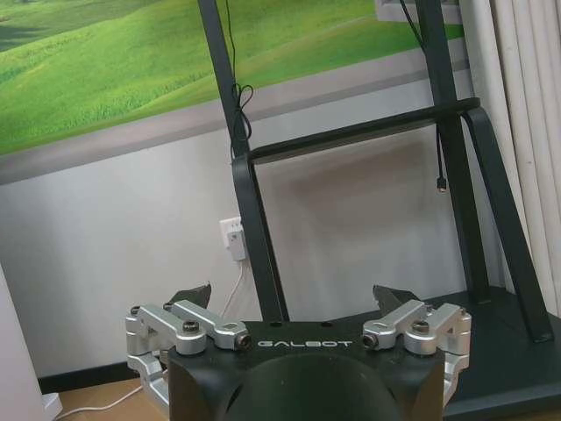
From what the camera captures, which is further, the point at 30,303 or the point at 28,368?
the point at 30,303

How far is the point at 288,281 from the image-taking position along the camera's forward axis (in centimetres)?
103.9

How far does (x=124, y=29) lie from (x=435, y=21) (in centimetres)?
83.3

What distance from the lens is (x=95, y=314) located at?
42.90 inches

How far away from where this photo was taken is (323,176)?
3.265 ft

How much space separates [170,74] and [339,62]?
0.48 metres

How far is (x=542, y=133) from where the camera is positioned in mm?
803

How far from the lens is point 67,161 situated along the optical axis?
1.03 metres

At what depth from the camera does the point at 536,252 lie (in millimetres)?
835

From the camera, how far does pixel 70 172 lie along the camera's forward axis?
103.4 centimetres

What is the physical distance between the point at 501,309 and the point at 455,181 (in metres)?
0.33

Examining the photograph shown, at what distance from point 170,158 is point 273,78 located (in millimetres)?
376

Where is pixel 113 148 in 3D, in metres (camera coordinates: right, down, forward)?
(-0.484, -0.196, 1.018)

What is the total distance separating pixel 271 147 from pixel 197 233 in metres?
0.46

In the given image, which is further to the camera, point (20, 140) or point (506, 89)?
point (20, 140)

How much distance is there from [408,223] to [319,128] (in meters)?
0.38

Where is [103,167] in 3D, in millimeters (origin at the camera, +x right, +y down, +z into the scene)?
(-517, -142, 1026)

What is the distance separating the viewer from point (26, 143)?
40.50 inches

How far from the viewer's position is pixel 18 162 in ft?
3.40

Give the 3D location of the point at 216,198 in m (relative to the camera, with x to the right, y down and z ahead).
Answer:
(-0.178, -0.046, 1.020)

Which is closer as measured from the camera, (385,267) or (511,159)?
(511,159)

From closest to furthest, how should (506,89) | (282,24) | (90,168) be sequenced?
(506,89)
(282,24)
(90,168)

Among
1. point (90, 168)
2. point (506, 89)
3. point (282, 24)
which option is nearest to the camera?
point (506, 89)
